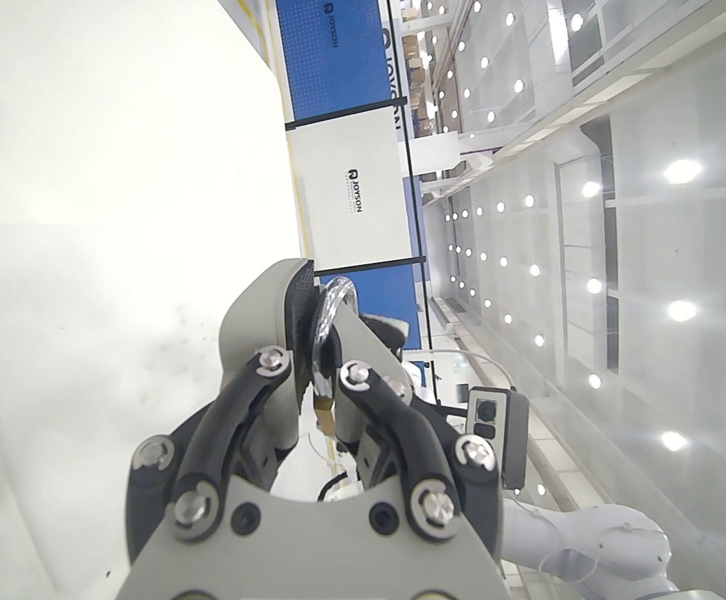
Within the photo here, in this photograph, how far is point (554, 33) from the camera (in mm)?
5313

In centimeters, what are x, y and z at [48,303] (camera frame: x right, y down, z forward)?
(-17.5, 0.3, 15.9)

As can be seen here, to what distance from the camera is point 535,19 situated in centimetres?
554.0

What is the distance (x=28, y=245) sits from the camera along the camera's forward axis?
0.15 meters

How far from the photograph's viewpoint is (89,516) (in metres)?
0.17

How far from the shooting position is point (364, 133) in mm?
2966

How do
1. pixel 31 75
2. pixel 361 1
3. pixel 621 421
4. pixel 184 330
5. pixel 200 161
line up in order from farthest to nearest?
1. pixel 621 421
2. pixel 361 1
3. pixel 200 161
4. pixel 184 330
5. pixel 31 75

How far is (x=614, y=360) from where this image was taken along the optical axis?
599.4 centimetres

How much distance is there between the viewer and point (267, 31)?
2.81 m

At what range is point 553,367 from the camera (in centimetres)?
739.2

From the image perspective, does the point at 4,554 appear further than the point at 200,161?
No

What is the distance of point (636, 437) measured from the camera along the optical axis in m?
5.79

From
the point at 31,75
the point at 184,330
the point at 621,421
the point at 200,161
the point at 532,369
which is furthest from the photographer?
the point at 532,369

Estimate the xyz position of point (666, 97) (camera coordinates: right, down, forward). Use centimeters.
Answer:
(406.1, -268.8, 438.4)

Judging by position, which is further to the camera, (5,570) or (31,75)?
(31,75)

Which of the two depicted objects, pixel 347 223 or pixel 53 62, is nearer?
pixel 53 62

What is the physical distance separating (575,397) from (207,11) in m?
8.28

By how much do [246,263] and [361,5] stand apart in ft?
11.11

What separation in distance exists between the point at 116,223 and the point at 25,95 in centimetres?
8.8

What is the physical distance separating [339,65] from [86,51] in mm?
3279

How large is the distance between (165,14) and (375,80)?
3091 mm

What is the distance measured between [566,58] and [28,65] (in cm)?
742.6

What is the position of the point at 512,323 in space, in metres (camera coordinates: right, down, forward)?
(3.533, 0.560, 8.209)
